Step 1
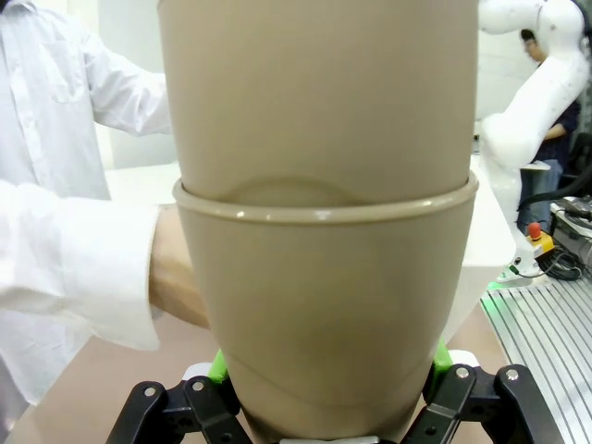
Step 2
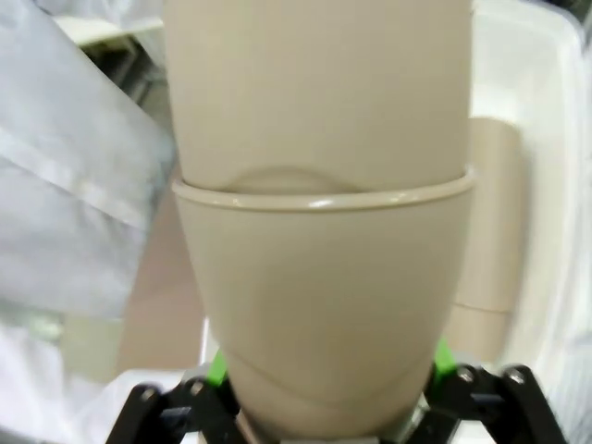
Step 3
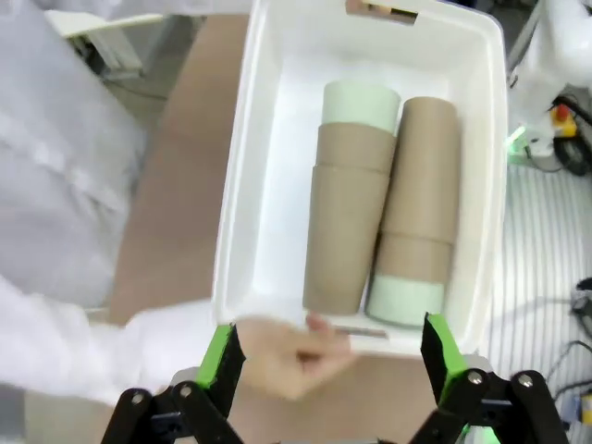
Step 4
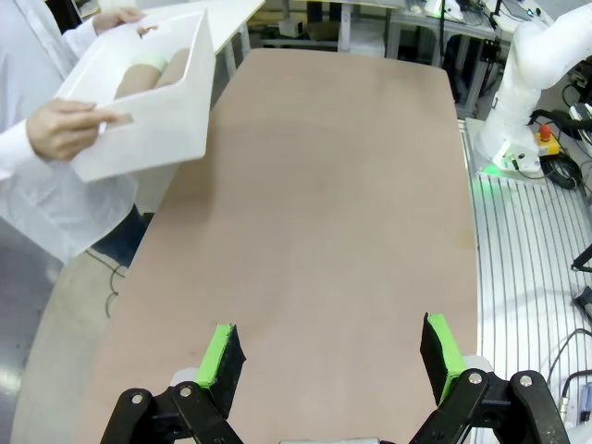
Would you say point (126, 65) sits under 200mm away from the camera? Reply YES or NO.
NO
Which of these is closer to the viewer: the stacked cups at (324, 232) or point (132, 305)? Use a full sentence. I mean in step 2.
Of the stacked cups at (324, 232) and point (132, 305), the one in front from the camera's view is the stacked cups at (324, 232).
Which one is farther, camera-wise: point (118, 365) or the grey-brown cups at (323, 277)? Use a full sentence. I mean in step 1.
From the camera's viewpoint, the farther of point (118, 365) and the grey-brown cups at (323, 277) is point (118, 365).
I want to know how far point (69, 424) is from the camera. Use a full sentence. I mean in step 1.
The image puts point (69, 424) at a depth of 287mm.
